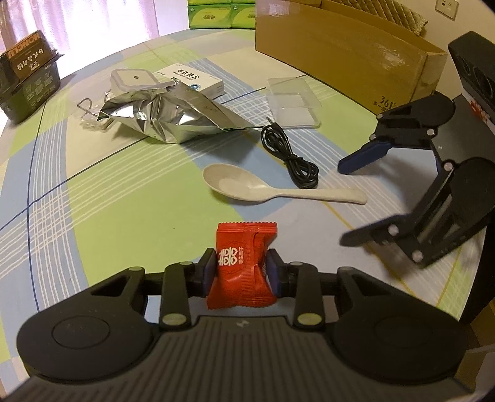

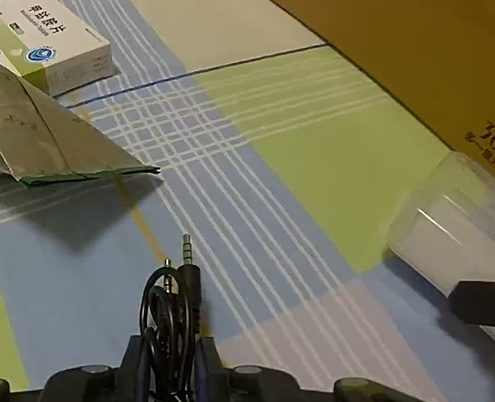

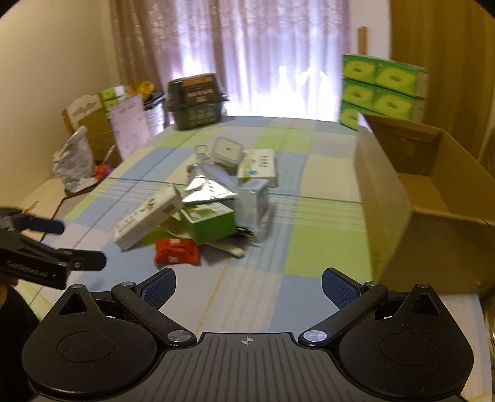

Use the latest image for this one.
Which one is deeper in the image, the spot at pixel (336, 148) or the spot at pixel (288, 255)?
the spot at pixel (336, 148)
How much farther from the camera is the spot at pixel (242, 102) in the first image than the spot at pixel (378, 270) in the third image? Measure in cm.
5.6 centimeters
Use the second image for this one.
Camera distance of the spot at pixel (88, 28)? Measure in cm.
28.8 centimeters
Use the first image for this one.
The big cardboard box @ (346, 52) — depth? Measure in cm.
26.2 centimeters
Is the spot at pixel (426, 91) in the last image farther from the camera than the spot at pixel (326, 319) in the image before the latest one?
yes
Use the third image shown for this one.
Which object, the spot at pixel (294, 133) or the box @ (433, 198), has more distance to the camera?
the spot at pixel (294, 133)
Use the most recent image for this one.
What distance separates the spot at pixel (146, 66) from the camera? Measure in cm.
143.1 centimeters
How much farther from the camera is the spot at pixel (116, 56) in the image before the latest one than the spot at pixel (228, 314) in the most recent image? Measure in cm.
6.8 centimeters
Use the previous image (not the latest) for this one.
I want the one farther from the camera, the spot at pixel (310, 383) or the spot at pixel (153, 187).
the spot at pixel (153, 187)
